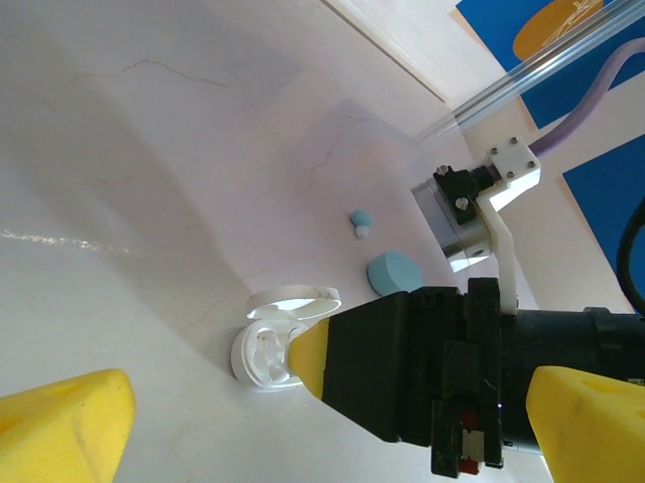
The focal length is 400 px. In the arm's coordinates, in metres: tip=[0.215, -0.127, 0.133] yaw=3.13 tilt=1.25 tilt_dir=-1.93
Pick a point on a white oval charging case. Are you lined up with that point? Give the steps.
White oval charging case: at (260, 347)
Where the gripper would land, going straight down: (115, 454)
Offset right in the image ≈ 0.056 m
Offset up in the image ≈ 0.059 m
Image right, in the arm's axes = (cos(yaw), sin(yaw)) = (cos(3.13), sin(3.13)) = (-1.000, 0.012)
Image up, in the arm's axes = (-sin(yaw), cos(yaw)) = (-0.012, -1.000)
Move = offset right × image right + offset up × image up = 0.056 × (-1.000, 0.012) + 0.059 × (-0.012, -1.000) = (-0.057, -0.058) m
Goal = tip + move = (0.215, -0.127) + (-0.057, -0.058) = (0.158, -0.185) m
Distance to move = √((-0.057)² + (-0.058)²) = 0.081 m
Lined up (within 0.02 m)? 0.081 ≥ 0.02, so no
